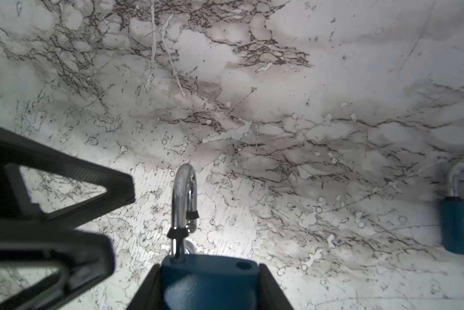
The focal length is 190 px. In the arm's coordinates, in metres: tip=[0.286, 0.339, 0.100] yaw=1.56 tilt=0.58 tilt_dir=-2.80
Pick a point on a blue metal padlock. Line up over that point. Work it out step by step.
Blue metal padlock: pixel (210, 286)
Where the gripper would land: (210, 275)
Offset right in the image ≈ 0.003 m
Offset up in the image ≈ 0.002 m
Image right, in the arm's axes = (cos(yaw), sin(yaw)) = (cos(1.56), sin(1.56)) = (0.011, 1.000)
Image up, in the arm's axes = (-sin(yaw), cos(yaw)) = (-1.000, 0.011)
Move = offset right * image right + offset up * image up = 0.003 * (0.011, 1.000) + 0.002 * (-1.000, 0.011) = (-0.002, 0.003) m
Target = tip + move = (0.286, 0.339) + (-0.002, 0.003) = (0.284, 0.342) m
Distance to move = sqrt((-0.002)^2 + 0.003^2) = 0.004 m
Already lined up (within 0.02 m)? 0.004 < 0.02, so yes
